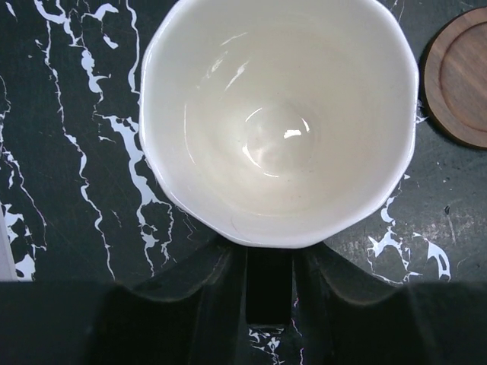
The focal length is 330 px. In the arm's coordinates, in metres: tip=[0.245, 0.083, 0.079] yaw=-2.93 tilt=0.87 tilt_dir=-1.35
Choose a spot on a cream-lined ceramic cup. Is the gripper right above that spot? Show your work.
Cream-lined ceramic cup: at (280, 79)
Going straight down, the gripper lands at: (268, 224)
Offset right in the image ≈ 0.005 m
Offset up in the image ≈ 0.059 m
Image right, in the arm's axes = (cos(yaw), sin(yaw)) = (cos(-2.93), sin(-2.93)) = (-0.978, -0.210)
Image up, in the arm's axes = (-sin(yaw), cos(yaw)) = (0.210, -0.978)
Move = offset right × image right + offset up × image up = 0.005 × (-0.978, -0.210) + 0.059 × (0.210, -0.978) = (0.007, -0.059) m
Target = tip + move = (0.245, 0.083) + (0.007, -0.059) = (0.252, 0.024) m
Length of the move = √(0.007² + (-0.059)²) = 0.059 m
Lined up (within 0.02 m)? 0.059 ≥ 0.02, so no
